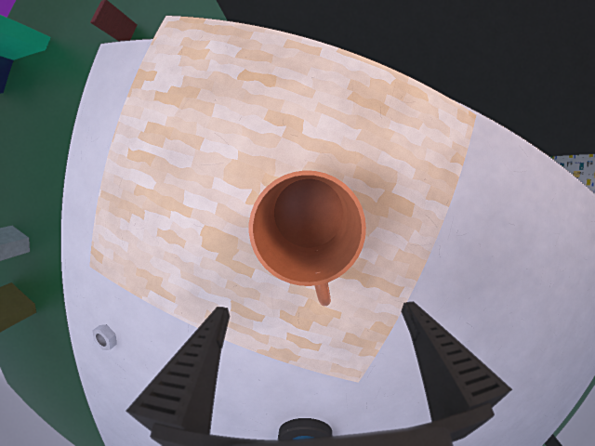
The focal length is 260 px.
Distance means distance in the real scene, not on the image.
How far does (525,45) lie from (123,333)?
98.0cm

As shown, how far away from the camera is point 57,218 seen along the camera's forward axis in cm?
127.9

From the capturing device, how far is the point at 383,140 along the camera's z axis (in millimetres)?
267

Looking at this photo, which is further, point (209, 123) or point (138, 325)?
point (138, 325)

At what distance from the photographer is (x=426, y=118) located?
26.0cm

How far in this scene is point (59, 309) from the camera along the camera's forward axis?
1399 millimetres

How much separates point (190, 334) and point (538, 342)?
59.6 cm

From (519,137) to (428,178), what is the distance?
0.171 m

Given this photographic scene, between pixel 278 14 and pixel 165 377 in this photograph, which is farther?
pixel 278 14

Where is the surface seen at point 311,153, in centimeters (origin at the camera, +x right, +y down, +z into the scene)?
(1.5, -7.4, 27.3)

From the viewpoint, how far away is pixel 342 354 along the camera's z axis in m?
0.307

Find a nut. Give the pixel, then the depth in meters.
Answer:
(108, 336), 0.313 meters

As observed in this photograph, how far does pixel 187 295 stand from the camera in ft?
1.004

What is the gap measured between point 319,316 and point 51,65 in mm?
2524

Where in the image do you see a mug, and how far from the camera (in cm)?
(308,229), 28.1 cm

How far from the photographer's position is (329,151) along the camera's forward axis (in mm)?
272

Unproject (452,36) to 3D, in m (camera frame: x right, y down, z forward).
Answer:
(0.378, -0.455, 0.442)

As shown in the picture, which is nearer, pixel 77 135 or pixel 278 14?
pixel 77 135

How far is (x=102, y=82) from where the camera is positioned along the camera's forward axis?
0.892 feet
